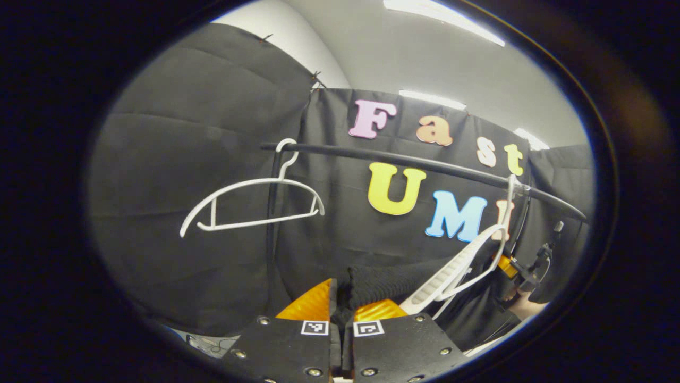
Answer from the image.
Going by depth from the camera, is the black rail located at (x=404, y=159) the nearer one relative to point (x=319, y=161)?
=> Yes
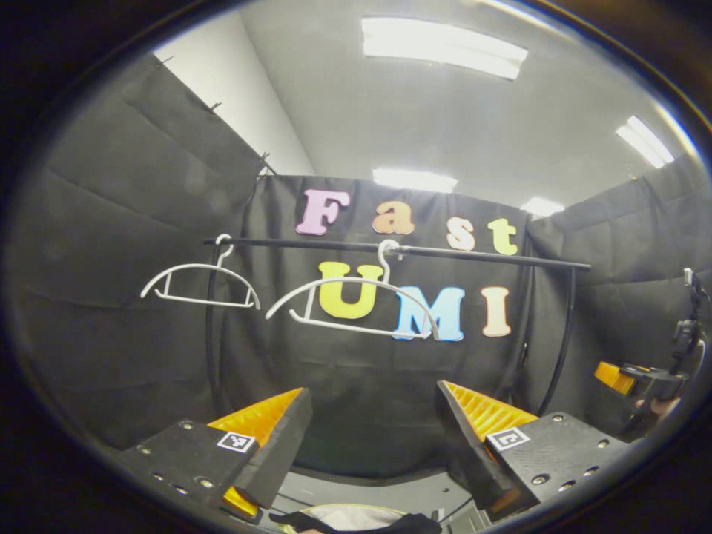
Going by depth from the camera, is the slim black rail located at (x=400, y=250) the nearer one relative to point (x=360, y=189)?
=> Yes
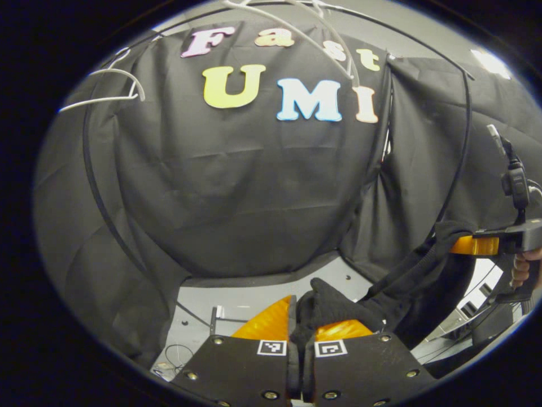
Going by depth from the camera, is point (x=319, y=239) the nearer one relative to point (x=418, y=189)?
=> No
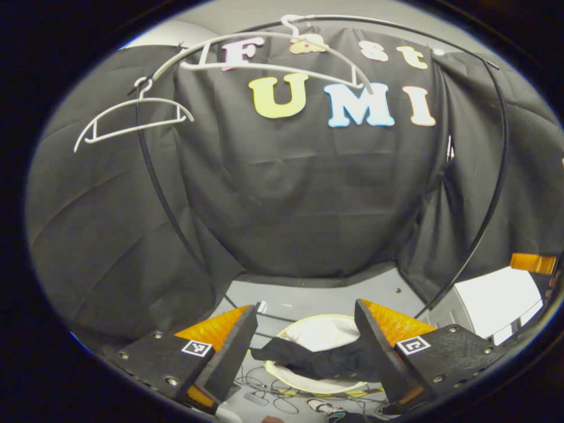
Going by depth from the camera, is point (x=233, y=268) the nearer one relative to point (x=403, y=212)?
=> No
